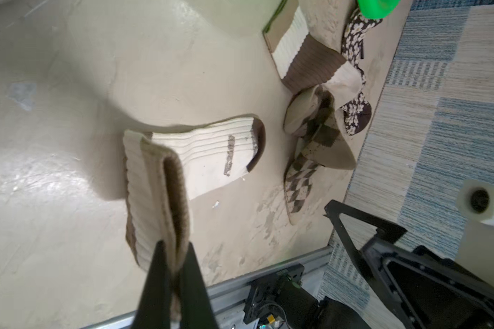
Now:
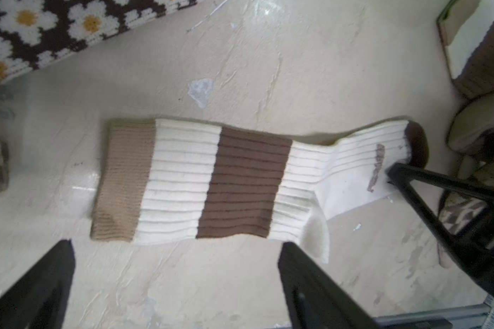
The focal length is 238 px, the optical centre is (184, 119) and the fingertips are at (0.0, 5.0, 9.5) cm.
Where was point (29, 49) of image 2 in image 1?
out of view
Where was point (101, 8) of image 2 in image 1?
out of view
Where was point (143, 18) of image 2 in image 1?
out of view
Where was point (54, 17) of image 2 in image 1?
out of view
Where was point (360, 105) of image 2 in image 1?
[204, 101]
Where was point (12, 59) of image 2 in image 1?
out of view
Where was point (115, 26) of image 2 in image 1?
out of view
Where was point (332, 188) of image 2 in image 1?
[193, 172]
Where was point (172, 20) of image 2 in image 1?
out of view
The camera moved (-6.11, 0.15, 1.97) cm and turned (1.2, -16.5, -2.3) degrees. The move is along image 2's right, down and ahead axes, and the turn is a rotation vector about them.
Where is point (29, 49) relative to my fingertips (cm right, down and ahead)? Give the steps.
Match in image 1: out of view, so can't triangulate
Depth ~ 9.3 cm
Right of the camera = (x - centre x) * depth / focal length = (29 - 184) * 9.3 / 238 = -6.1 cm
Down from the camera = (y - centre y) * depth / focal length = (49 - 119) * 9.3 / 238 = -2.7 cm
Offset = (right, down, depth) - fingertips = (-6.1, -2.7, 9.3) - (0.0, 5.0, 9.5) = (-6.1, -7.7, -0.2) cm
Would the fingertips close on that exact spot? no
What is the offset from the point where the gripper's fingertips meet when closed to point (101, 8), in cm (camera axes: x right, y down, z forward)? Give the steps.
Match in image 1: out of view, so can't triangulate
Depth ~ 10.2 cm
Right of the camera ~ -3.5 cm
Down from the camera ~ -4.5 cm
Offset = (right, down, depth) - fingertips = (-3.5, -4.5, 10.2) - (0.0, 5.0, 9.5) = (-3.5, -9.5, 0.7) cm
Would the fingertips close on that exact spot? no
